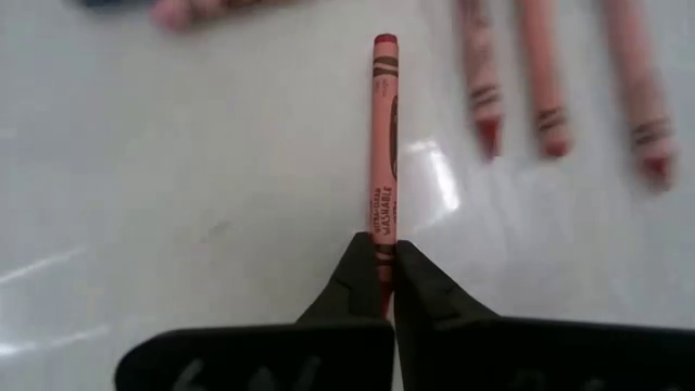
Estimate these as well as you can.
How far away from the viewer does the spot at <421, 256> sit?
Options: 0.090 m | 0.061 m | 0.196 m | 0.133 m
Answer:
0.090 m
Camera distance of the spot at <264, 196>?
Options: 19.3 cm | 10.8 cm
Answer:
10.8 cm
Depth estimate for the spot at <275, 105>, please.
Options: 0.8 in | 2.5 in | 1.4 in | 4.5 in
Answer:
4.5 in
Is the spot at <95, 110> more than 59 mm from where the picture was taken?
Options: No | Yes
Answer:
Yes
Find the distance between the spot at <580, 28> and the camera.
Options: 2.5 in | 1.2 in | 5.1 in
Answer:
5.1 in
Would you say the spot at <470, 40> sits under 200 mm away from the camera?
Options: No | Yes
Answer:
Yes
